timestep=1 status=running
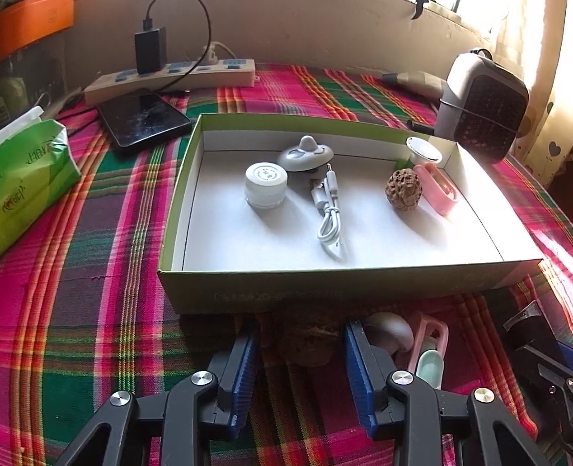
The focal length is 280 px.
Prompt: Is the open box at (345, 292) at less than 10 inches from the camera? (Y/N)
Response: Y

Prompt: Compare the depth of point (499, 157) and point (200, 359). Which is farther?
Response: point (499, 157)

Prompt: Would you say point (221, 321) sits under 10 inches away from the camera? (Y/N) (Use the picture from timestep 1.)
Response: Y

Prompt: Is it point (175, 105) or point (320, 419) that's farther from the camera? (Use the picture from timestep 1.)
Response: point (175, 105)

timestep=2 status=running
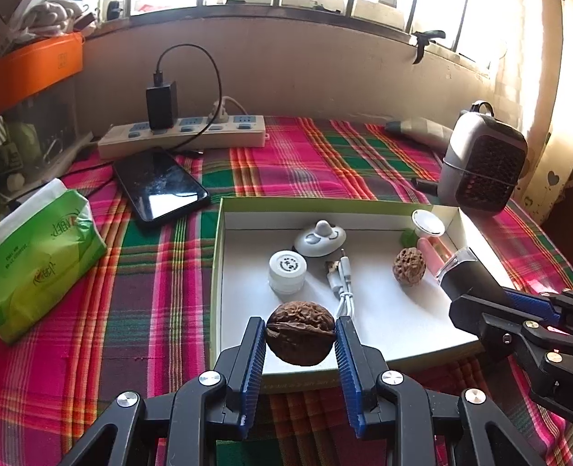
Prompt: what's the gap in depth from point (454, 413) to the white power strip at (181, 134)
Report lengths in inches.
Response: 11.6

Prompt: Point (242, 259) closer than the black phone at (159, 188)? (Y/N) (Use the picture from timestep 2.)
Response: Y

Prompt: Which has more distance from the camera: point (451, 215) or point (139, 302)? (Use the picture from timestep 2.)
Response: point (451, 215)

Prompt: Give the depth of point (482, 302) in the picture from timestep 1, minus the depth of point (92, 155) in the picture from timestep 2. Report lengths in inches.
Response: -8.1

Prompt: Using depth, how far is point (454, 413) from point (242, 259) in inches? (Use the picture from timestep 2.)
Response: 7.3

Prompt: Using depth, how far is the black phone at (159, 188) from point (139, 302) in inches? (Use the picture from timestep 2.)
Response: 5.4

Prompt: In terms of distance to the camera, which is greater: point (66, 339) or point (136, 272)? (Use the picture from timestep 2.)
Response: point (136, 272)

